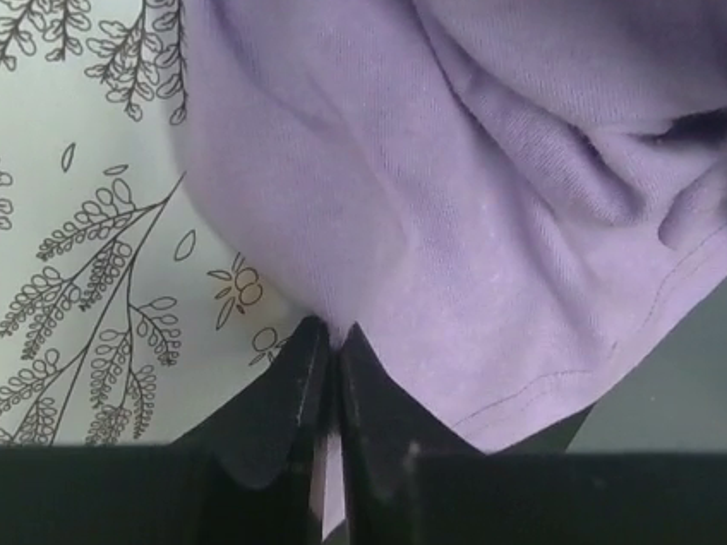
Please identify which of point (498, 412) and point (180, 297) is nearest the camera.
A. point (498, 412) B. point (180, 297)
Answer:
B
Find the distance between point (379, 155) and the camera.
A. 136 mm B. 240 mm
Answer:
A
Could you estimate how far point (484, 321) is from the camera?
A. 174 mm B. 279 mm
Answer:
A
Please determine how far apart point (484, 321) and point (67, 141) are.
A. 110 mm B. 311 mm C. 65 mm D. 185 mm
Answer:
A
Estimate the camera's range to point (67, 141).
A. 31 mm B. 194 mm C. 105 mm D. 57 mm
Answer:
C
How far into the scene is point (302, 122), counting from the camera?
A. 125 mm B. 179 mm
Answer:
A
